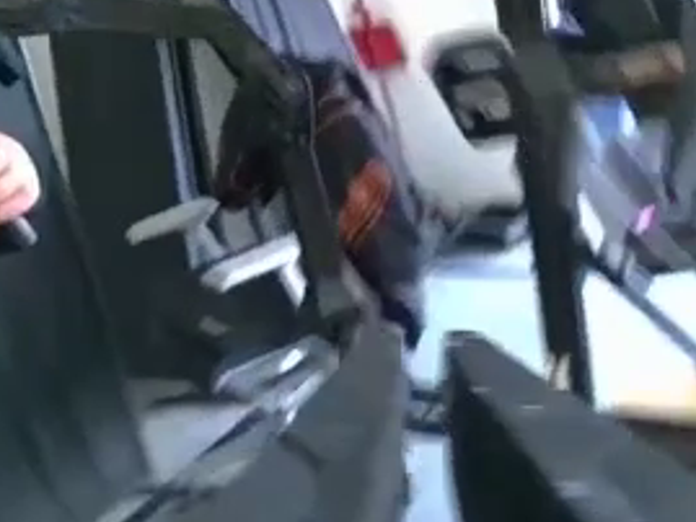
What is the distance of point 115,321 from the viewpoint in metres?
2.642

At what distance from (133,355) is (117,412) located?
257 millimetres

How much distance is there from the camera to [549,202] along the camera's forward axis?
0.726m

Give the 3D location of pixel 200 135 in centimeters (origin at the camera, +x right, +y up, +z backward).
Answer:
(-49.4, 42.5, -280.2)

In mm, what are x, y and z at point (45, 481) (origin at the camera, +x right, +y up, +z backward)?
(-819, -596, -2304)

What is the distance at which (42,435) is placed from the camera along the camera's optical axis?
7.557ft

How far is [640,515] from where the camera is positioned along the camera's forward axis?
62 mm

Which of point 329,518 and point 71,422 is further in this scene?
point 71,422

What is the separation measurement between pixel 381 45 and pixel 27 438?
8.098 ft

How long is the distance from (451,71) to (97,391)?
2.265 metres

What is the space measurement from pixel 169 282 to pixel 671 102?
80.72 inches

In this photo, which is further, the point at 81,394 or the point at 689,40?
the point at 81,394

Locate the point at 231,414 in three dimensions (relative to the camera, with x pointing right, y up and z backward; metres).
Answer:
(-0.398, -0.523, -2.912)

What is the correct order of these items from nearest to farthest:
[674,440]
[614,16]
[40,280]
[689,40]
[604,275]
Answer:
[689,40] → [614,16] → [604,275] → [674,440] → [40,280]

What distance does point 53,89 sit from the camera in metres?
2.867

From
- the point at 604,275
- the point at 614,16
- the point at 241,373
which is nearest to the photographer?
the point at 614,16

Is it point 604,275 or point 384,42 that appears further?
point 384,42

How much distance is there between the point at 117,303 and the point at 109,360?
0.783 feet

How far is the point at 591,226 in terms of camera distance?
28.77 inches

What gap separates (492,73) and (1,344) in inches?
82.65

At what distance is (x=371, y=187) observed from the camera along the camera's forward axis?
2007 millimetres

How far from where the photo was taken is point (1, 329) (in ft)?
7.276

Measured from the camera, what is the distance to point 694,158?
31.6 cm
